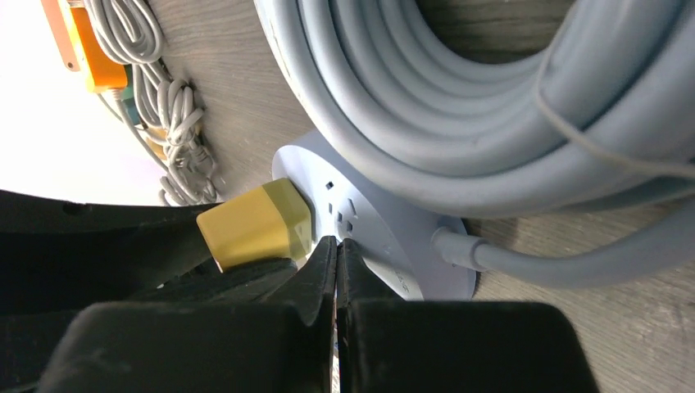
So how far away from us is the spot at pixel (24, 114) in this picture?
~0.621 metres

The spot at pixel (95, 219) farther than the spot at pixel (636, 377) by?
~0.032 metres

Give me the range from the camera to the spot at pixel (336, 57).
~0.082 metres

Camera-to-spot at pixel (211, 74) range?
~0.271 metres

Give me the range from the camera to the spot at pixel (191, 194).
~0.383 metres

